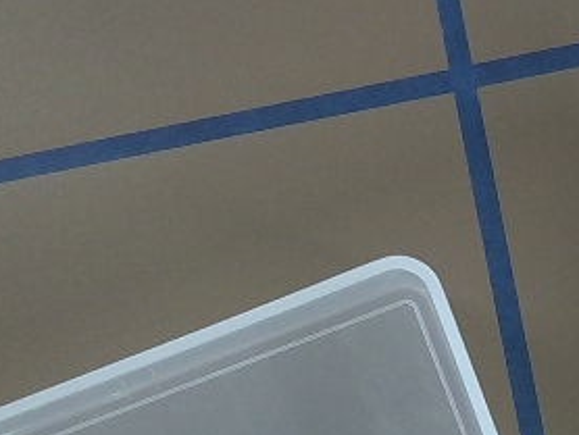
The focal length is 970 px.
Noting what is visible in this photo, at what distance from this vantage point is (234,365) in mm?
409

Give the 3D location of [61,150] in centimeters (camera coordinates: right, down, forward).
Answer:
(-9.5, -2.8, 42.6)

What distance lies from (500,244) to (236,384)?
125 millimetres

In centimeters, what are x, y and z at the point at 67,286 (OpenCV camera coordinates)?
(-9.2, 2.9, 42.3)

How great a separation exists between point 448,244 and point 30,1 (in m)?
0.204

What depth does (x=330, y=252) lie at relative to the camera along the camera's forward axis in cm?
40.4

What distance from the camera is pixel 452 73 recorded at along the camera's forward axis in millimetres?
399

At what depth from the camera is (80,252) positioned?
423 mm

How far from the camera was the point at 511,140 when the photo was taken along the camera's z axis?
0.394m

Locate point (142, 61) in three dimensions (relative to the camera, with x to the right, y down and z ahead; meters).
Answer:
(-0.061, -0.065, 0.421)

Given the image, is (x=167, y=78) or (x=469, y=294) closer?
(x=469, y=294)

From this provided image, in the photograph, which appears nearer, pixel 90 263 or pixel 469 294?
pixel 469 294

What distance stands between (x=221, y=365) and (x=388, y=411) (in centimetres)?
7.2

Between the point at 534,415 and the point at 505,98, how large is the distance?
13.2 centimetres

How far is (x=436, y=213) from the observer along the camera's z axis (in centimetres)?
39.8

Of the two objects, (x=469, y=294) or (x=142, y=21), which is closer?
(x=469, y=294)

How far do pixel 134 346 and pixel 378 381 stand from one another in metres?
0.103

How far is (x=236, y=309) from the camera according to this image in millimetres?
410

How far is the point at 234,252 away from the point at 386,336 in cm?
7.2

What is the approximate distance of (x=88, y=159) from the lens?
16.68 inches

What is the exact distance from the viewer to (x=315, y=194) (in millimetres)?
406
